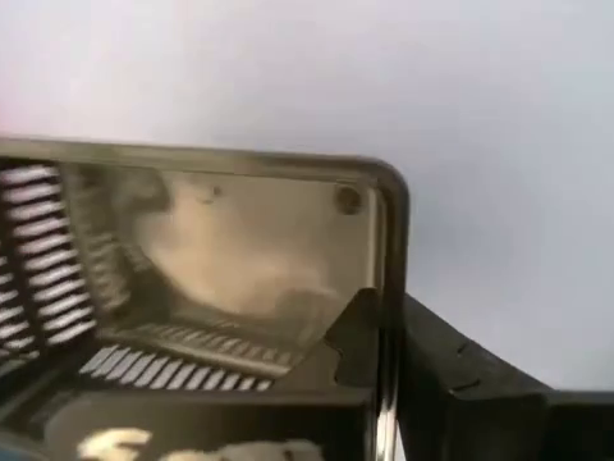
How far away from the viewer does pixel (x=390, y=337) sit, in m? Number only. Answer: 0.084
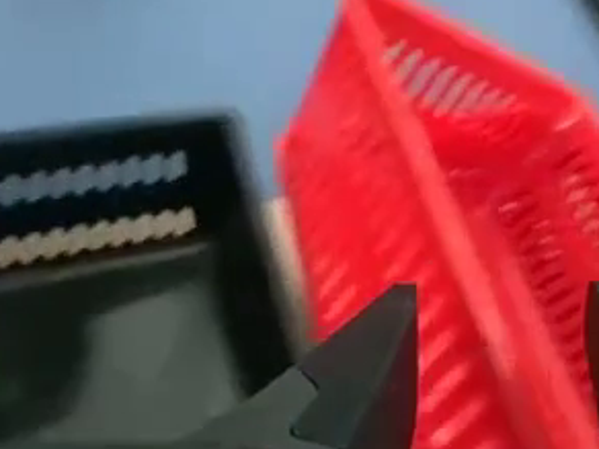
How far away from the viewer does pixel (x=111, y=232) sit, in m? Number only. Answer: 0.242
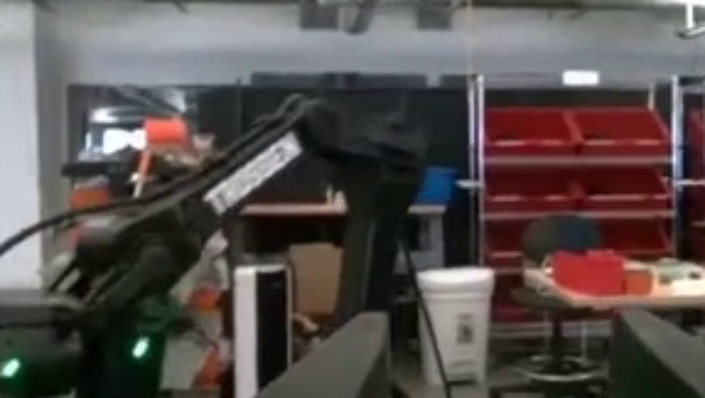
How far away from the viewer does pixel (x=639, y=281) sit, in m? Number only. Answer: 2.598
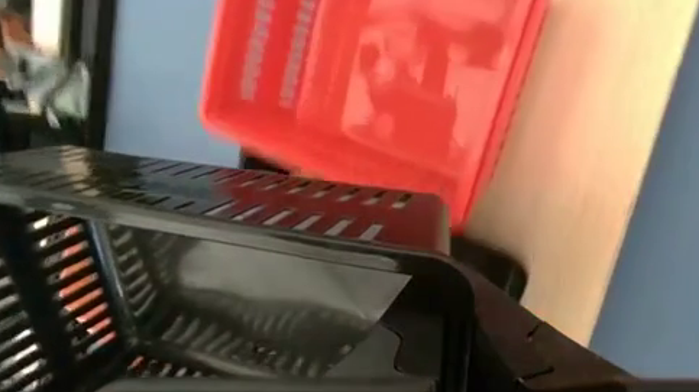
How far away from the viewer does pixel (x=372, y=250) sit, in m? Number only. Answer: 0.087
